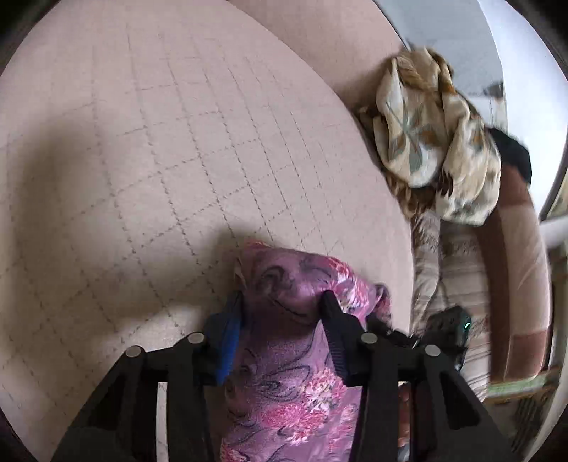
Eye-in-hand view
Quick check: how far is the cream patterned cloth seen at (426,141) from the quilted pink sofa seat seen at (159,141)? No need to be exact.
Approximately 0.46 m
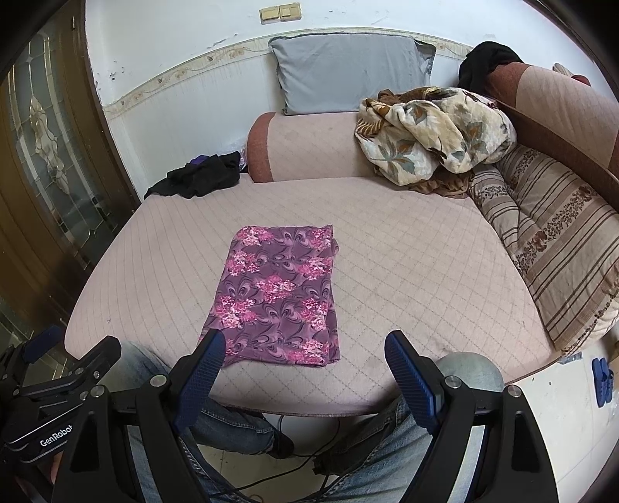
Quick check: how far is the crumpled floral blanket seen at (430,132) from the surface at (279,159)? No need to be exact.
Approximately 0.50 m
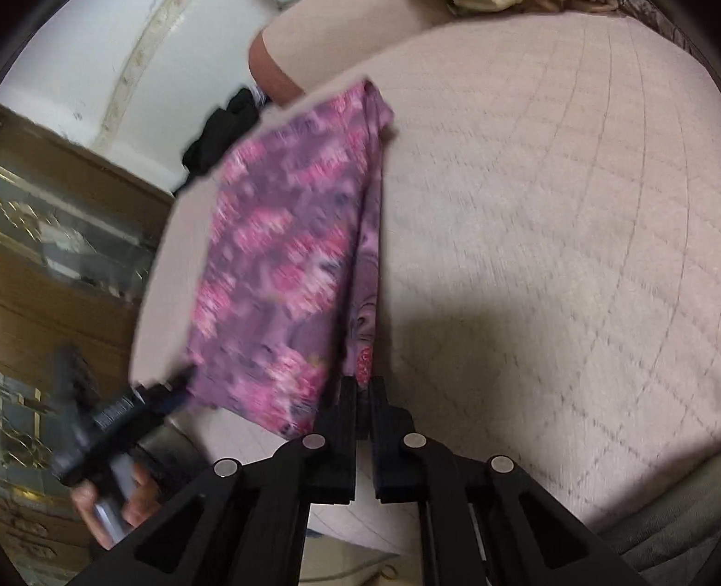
Quick check: how far is the surface at (390,536) from the cloth seen at (280,268)? No need to be exact.
Approximately 0.18 m
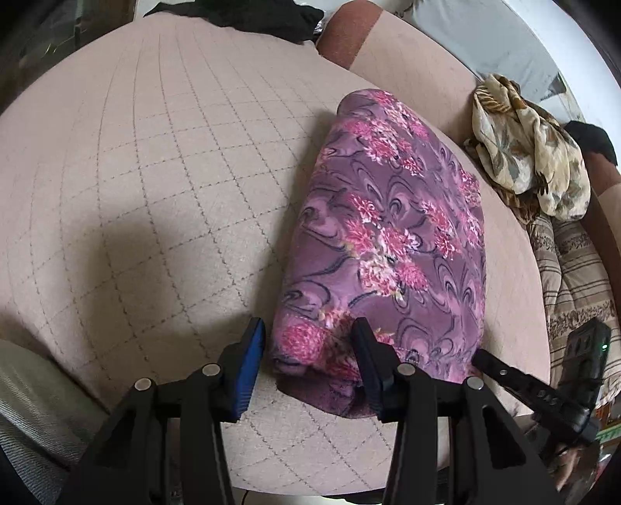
Quick check: how far is the surface at (202,388) from the quilted pink cushion seen at (155,175)? No need to be exact.
Approximately 0.14 m
